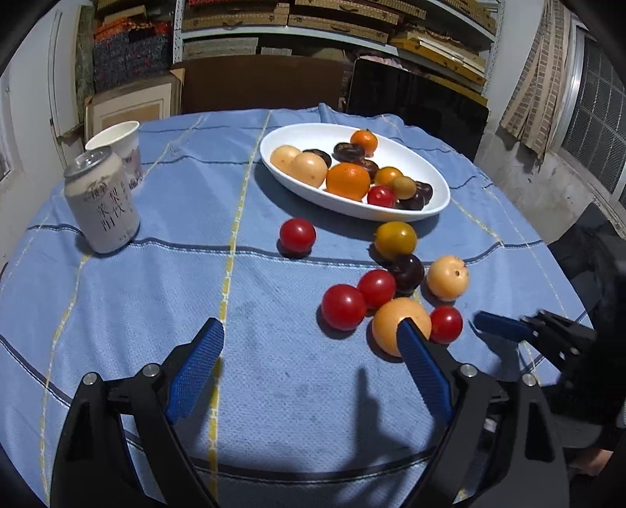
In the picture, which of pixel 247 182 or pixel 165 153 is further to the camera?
pixel 165 153

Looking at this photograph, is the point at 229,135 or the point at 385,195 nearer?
the point at 385,195

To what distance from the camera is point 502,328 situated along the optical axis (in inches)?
5.74

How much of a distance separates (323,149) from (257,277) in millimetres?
256

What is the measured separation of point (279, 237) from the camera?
0.196 m

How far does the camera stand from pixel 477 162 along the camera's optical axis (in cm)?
135.0

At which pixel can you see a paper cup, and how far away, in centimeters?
(121, 147), 17.8 centimeters

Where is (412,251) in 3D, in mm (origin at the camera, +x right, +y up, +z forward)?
(90, 5, 197)

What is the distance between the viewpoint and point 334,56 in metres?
0.959

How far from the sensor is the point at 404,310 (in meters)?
0.146

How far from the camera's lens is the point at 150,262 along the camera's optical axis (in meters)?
0.176

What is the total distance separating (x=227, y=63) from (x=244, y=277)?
122.7 cm

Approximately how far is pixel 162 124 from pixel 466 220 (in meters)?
0.627

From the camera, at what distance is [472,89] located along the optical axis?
1036mm

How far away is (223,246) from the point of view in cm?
19.8

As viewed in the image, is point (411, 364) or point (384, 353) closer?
point (411, 364)

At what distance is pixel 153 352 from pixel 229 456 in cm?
8.4

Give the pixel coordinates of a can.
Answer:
(103, 203)

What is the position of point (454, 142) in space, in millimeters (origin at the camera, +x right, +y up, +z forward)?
(927, 738, 1199)
